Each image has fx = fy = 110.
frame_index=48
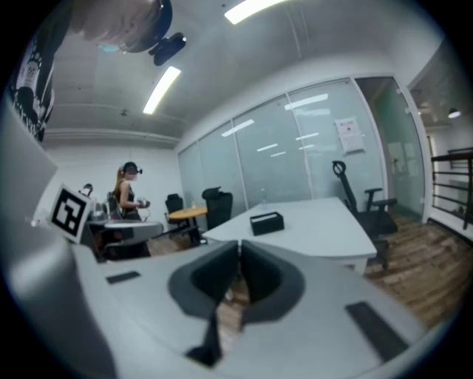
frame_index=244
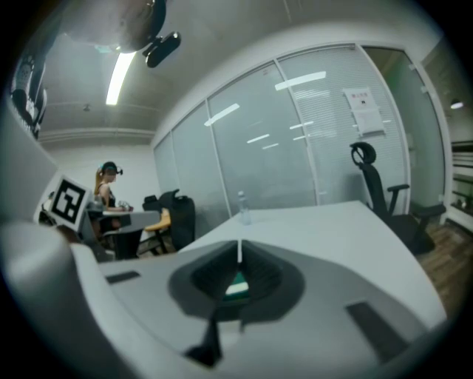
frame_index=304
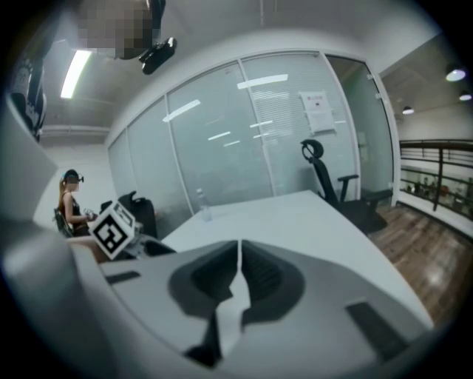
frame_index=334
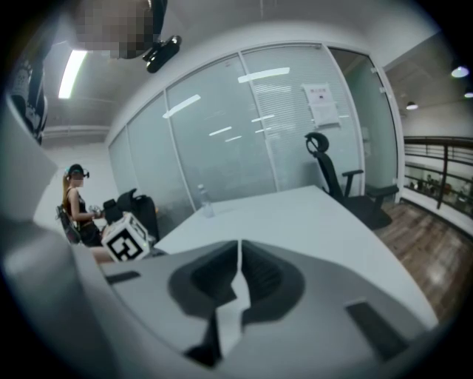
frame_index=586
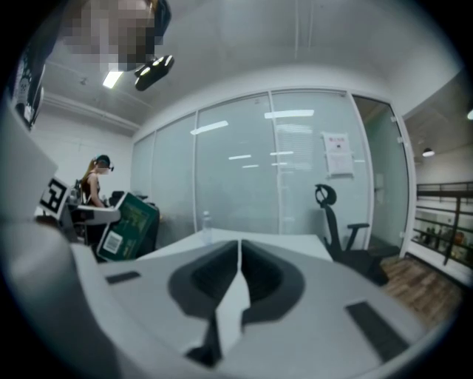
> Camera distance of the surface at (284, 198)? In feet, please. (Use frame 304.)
The camera sees the surface at (284, 198) at a depth of 2.6 feet.
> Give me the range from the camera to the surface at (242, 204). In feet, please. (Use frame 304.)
The depth of the surface at (242, 204) is 3.0 feet.
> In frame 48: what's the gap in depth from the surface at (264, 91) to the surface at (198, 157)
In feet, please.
The additional distance from the camera to the surface at (198, 157), beyond the surface at (264, 91), is 3.4 feet.
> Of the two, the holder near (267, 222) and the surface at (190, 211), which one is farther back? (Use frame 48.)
Depth comparison of the holder near (267, 222) and the surface at (190, 211): the farther is the surface at (190, 211).
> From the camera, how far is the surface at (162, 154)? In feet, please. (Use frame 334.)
The camera sees the surface at (162, 154) at a depth of 4.3 feet.
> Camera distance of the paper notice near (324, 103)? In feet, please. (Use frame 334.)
Relative to the camera, the paper notice near (324, 103) sits at a depth of 2.6 feet.
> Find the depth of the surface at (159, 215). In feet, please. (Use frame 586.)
The depth of the surface at (159, 215) is 2.3 feet.
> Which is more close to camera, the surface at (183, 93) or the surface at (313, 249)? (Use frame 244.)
Of the surface at (183, 93) and the surface at (313, 249), the one in front from the camera's view is the surface at (313, 249).
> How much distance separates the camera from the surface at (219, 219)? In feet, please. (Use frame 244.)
The distance between the camera and the surface at (219, 219) comes out to 5.4 feet.
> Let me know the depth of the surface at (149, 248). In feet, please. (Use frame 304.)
The camera sees the surface at (149, 248) at a depth of 0.7 feet.
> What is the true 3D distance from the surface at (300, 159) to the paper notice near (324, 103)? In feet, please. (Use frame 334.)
From the surface at (300, 159) to the paper notice near (324, 103) it is 2.2 feet.
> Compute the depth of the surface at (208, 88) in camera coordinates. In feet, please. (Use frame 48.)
The range from the camera to the surface at (208, 88) is 6.6 feet.
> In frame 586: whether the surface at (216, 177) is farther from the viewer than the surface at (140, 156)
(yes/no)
No
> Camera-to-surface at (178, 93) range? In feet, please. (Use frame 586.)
The surface at (178, 93) lies at roughly 5.5 feet from the camera.
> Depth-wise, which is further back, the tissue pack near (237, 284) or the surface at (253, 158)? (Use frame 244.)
Of the tissue pack near (237, 284) and the surface at (253, 158), the camera is farther from the surface at (253, 158).
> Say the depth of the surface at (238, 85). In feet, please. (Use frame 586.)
The camera sees the surface at (238, 85) at a depth of 4.2 feet.
